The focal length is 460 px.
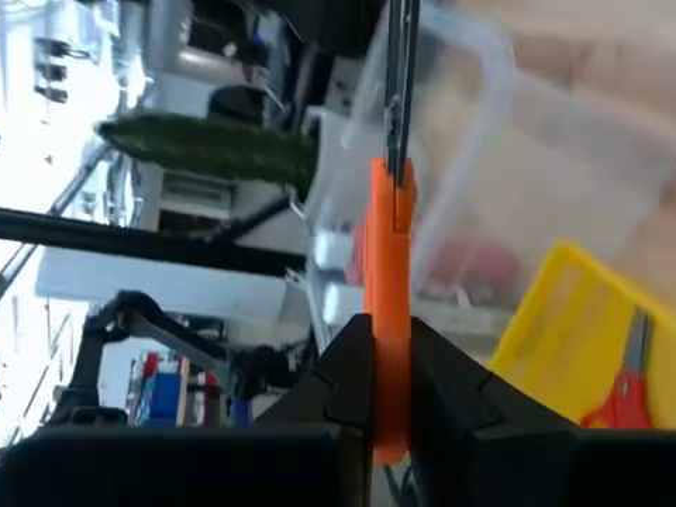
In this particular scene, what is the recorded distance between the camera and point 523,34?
0.420 meters

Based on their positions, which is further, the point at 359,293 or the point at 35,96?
the point at 35,96

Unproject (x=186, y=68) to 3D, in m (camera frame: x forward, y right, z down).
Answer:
(4.073, -1.347, -1.647)

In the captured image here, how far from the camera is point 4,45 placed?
11.821 feet

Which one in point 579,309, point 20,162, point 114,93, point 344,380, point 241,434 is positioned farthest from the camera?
point 114,93

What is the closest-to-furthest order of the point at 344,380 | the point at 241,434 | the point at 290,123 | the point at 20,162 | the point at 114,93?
1. the point at 241,434
2. the point at 344,380
3. the point at 290,123
4. the point at 20,162
5. the point at 114,93

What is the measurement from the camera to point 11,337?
4.104 metres

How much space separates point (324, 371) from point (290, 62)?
1.138 meters

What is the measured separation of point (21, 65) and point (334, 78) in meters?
3.991

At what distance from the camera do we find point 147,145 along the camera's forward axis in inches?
19.41

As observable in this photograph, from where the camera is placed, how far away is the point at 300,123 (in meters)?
1.068

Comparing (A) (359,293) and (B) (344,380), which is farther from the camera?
(A) (359,293)

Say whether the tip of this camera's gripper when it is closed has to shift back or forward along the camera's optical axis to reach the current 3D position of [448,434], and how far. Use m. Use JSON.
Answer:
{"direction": "back", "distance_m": 0.044}

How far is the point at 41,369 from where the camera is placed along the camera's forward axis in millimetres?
4238

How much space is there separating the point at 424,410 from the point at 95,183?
5.169m

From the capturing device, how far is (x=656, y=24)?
0.951 feet

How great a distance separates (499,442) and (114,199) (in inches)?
202.11

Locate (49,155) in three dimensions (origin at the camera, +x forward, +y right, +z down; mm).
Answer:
(4084, -2569, -873)

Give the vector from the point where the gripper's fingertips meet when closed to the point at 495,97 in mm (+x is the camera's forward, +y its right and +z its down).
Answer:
(100, 60, -91)

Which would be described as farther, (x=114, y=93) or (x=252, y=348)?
(x=114, y=93)

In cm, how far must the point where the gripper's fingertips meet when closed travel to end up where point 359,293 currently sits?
20.1

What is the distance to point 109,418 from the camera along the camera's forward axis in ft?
2.101

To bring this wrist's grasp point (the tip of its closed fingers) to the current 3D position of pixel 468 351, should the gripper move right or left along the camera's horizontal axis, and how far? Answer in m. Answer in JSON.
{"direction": "right", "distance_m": 0.080}

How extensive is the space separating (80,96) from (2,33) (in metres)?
0.780

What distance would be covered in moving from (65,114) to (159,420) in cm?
299.5

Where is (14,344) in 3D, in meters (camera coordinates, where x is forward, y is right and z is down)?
(4.116, -2.912, 0.819)

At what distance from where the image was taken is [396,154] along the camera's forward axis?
0.096 meters
